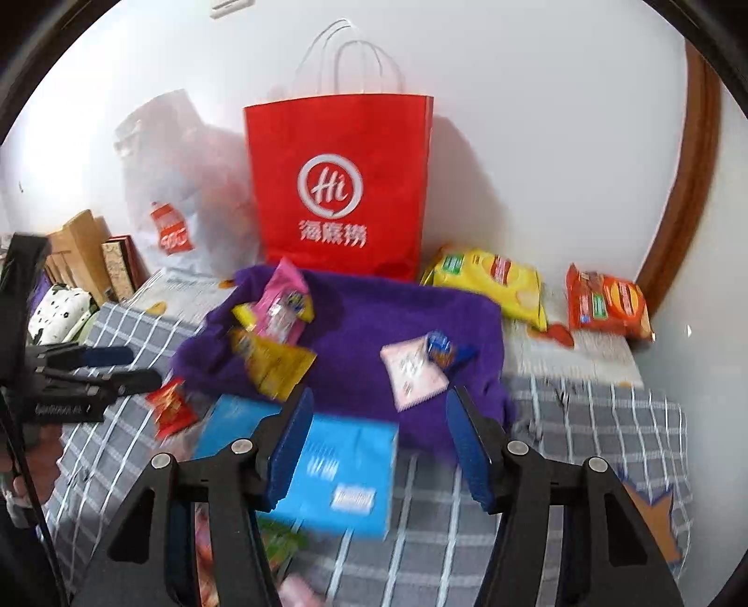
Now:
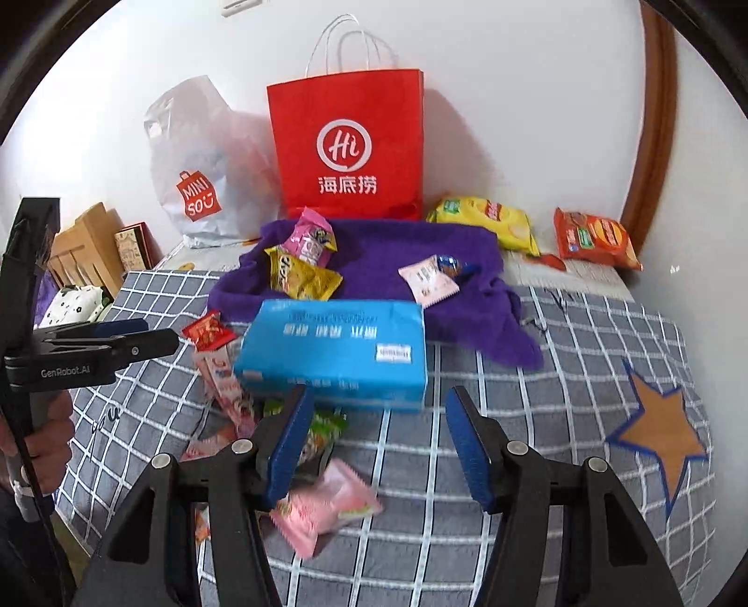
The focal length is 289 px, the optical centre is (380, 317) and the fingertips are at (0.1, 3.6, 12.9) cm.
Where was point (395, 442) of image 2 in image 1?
[354, 563]
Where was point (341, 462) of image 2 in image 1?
[298, 577]
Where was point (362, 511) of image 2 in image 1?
out of view
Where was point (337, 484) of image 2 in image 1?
[290, 602]
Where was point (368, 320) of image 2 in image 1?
[328, 451]
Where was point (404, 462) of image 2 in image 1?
[360, 585]
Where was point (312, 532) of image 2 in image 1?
out of view
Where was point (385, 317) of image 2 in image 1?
[349, 446]
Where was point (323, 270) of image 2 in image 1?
[292, 348]
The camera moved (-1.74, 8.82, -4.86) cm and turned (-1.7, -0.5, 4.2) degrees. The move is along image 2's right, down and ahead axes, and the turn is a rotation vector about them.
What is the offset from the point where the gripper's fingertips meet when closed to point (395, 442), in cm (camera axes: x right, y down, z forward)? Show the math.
In image 1: (354, 563)
Lens distortion: too large to triangulate
Depth by eye ≈ 21.7 cm
Right of the camera ≈ 1.3 cm
Down from the camera ≈ 10.1 cm
Offset = (right, down, depth) - fingertips = (1.3, 10.1, 21.7) - (0.1, 3.6, 12.9) = (1.2, 6.5, 8.8) cm
If I closed now, would that point be between the fingertips? no
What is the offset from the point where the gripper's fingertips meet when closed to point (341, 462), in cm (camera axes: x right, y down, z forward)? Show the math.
In image 1: (298, 577)
Lens distortion: too large to triangulate
Depth by eye ≈ 19.3 cm
Right of the camera ≈ -2.9 cm
Down from the camera ≈ 10.7 cm
Offset = (right, down, depth) - fingertips = (-2.9, 10.7, 19.3) - (0.1, 3.6, 12.9) = (-3.0, 7.1, 6.4) cm
If I closed now, would that point be between the fingertips? no
